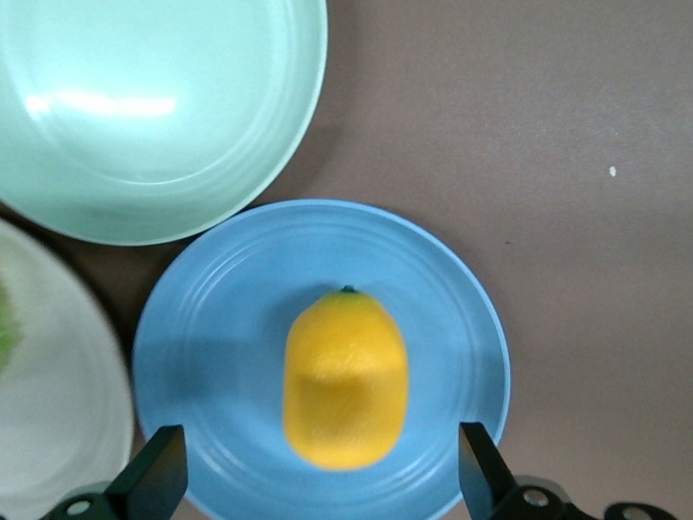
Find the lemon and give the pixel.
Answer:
(347, 379)

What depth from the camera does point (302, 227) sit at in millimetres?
239

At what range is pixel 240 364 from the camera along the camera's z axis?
0.265m

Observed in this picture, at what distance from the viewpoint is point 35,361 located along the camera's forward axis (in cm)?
27.4

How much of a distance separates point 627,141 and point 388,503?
9.39 inches

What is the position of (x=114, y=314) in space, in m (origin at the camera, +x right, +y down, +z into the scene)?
(-0.136, 0.032, 0.271)

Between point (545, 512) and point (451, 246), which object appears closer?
point (545, 512)

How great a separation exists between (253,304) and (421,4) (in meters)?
0.179

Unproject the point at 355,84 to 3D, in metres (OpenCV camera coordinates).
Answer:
(0.005, -0.091, 0.241)

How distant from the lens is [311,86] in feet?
0.710

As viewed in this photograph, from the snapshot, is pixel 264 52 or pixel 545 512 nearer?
pixel 545 512

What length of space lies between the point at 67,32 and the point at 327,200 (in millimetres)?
159

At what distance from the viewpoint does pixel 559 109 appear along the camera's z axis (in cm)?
23.7

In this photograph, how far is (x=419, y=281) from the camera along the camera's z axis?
0.243 meters

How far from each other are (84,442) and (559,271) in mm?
297

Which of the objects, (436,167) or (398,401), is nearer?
(398,401)

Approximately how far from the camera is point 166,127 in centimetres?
24.4

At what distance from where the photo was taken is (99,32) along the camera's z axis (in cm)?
23.6
